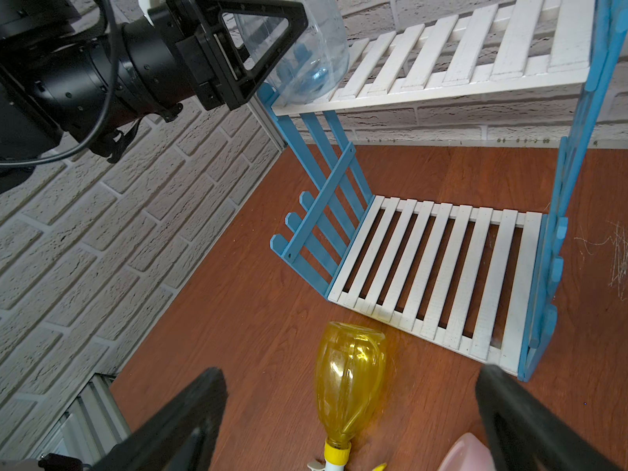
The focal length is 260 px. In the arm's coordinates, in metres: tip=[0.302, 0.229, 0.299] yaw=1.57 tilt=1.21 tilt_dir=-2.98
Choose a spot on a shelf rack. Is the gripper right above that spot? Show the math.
Shelf rack: pixel (592, 23)
Where the gripper would land: (452, 447)
Error right in the image ≈ 0.158 m
Error up in the image ≈ 0.173 m
Image right, in the arm's axes = (cos(yaw), sin(yaw)) = (cos(1.57), sin(1.57)) = (0.001, 1.000)
Image up, in the arm's axes = (-sin(yaw), cos(yaw)) = (-1.000, 0.001)
Move = error right × image right + error up × image up = 0.158 × (0.001, 1.000) + 0.173 × (-1.000, 0.001) = (-0.173, 0.158) m
Target = tip + move = (0.302, 0.229) + (-0.173, 0.158) = (0.129, 0.387) m
Distance to move = √((-0.173)² + 0.158²) = 0.234 m
Lined up (within 0.02 m)? 0.234 ≥ 0.02, so no
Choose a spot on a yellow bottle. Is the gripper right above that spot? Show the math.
Yellow bottle: pixel (352, 345)
Where the gripper would land: (452, 447)
Error right in the image ≈ -0.086 m
Error up in the image ≈ 0.086 m
Image right, in the arm's axes = (cos(yaw), sin(yaw)) = (cos(1.57), sin(1.57)) = (0.001, 1.000)
Image up, in the arm's axes = (-sin(yaw), cos(yaw)) = (-1.000, 0.001)
Move = error right × image right + error up × image up = -0.086 × (0.001, 1.000) + 0.086 × (-1.000, 0.001) = (-0.086, -0.086) m
Target = tip + move = (0.302, 0.229) + (-0.086, -0.086) = (0.216, 0.143) m
Distance to move = √((-0.086)² + (-0.086)²) = 0.122 m
Lined up (within 0.02 m)? 0.122 ≥ 0.02, so no
